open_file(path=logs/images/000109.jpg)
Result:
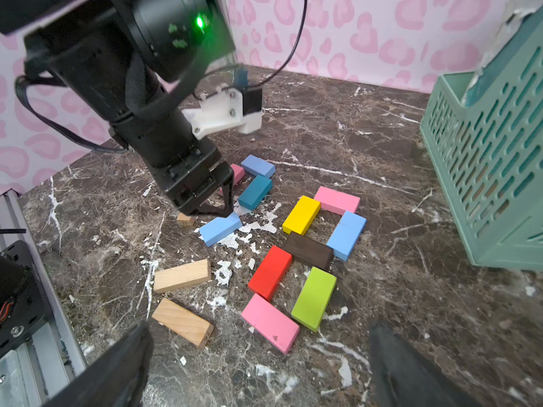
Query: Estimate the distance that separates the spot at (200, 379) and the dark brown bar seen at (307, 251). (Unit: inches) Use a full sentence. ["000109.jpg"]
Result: The segment joining the spot at (200, 379) and the dark brown bar seen at (307, 251) has a length of 7.0 inches.
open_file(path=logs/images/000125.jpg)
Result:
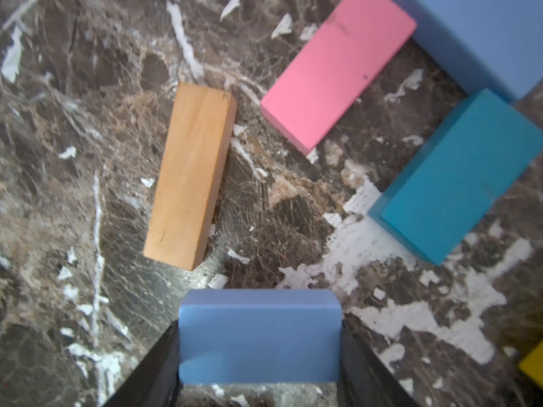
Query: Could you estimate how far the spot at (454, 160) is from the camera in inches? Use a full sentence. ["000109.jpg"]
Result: The distance from the camera to the spot at (454, 160) is 12.6 inches.
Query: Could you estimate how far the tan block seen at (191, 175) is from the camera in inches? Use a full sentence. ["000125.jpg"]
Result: The tan block seen at (191, 175) has a depth from the camera of 3.9 inches.
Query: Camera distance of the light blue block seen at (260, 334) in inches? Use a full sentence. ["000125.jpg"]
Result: By my estimate, the light blue block seen at (260, 334) is 3.3 inches from the camera.
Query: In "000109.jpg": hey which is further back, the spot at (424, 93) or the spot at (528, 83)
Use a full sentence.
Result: Of the spot at (424, 93) and the spot at (528, 83), the one with the larger depth is the spot at (424, 93).
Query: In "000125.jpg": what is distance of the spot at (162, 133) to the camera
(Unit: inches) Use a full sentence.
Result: Relative to the camera, the spot at (162, 133) sits at a depth of 4.4 inches.
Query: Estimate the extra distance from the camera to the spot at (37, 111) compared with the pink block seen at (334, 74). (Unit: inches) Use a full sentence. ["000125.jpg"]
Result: Along the optical axis, the spot at (37, 111) is offset behind the pink block seen at (334, 74) by 0.9 inches.
